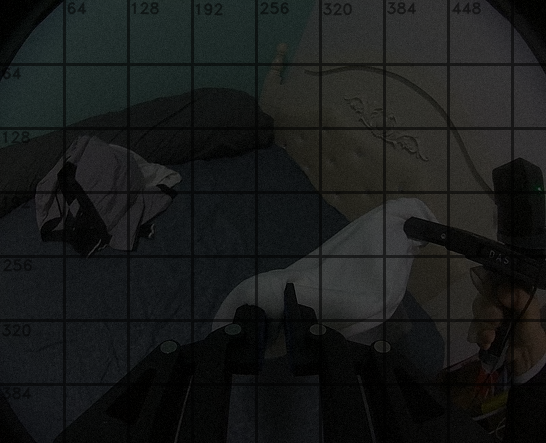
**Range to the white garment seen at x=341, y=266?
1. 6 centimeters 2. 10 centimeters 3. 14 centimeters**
3. 14 centimeters

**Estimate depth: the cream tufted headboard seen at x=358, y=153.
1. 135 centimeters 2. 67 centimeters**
2. 67 centimeters

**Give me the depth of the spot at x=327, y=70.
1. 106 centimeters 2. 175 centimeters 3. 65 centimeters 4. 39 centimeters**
3. 65 centimeters

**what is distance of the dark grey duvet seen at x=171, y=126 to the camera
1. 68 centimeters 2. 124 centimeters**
1. 68 centimeters

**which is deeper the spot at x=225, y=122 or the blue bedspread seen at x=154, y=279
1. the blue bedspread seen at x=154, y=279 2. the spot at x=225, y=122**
2. the spot at x=225, y=122

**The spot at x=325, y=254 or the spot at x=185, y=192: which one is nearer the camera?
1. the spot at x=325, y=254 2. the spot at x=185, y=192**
1. the spot at x=325, y=254

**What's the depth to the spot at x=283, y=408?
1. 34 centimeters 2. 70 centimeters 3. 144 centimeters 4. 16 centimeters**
1. 34 centimeters

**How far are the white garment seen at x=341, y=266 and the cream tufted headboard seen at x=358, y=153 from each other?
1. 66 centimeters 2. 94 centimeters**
1. 66 centimeters

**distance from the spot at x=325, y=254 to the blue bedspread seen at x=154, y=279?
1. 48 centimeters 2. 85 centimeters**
1. 48 centimeters

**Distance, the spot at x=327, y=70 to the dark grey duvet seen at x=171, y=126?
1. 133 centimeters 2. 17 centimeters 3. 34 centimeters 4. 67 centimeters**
4. 67 centimeters

